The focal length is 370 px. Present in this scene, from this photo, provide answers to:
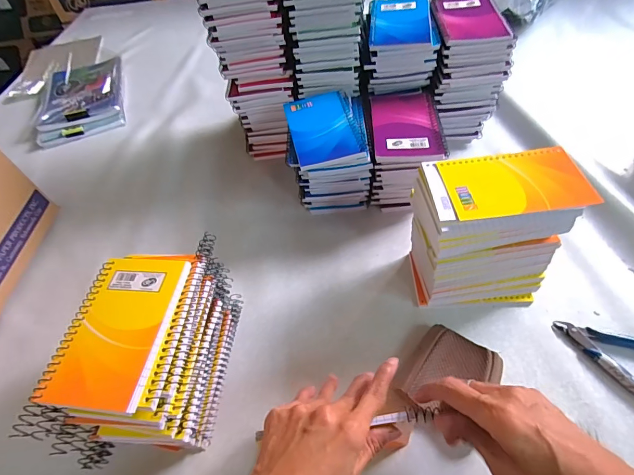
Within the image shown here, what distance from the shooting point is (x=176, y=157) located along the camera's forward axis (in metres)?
0.648

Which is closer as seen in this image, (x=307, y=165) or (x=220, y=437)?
(x=220, y=437)

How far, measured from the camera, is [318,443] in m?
0.258

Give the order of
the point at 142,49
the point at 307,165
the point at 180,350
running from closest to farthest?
the point at 180,350 → the point at 307,165 → the point at 142,49

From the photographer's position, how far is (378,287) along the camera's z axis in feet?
1.520

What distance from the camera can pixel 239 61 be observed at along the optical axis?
1.674 feet

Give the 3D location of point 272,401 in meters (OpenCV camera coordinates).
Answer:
(-0.046, 0.172, 0.387)

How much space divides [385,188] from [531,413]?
318 millimetres

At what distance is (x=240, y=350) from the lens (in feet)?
1.392

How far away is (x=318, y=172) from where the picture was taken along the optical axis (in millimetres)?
470

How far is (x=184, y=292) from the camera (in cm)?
33.0

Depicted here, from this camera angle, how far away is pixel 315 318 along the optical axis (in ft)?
1.442

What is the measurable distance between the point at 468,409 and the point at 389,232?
0.284m

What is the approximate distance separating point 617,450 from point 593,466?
0.162 m

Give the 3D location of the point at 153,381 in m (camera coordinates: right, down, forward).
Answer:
(-0.125, 0.110, 0.284)

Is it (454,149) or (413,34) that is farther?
(454,149)

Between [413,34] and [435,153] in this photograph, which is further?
[413,34]

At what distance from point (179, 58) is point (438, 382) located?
912 millimetres

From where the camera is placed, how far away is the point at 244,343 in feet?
1.406

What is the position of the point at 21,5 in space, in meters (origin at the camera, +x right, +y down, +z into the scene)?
(-1.552, -1.219, 1.944)

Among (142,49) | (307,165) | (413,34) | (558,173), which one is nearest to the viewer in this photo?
(558,173)

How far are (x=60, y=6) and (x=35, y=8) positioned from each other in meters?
1.135

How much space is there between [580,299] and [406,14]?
17.39 inches
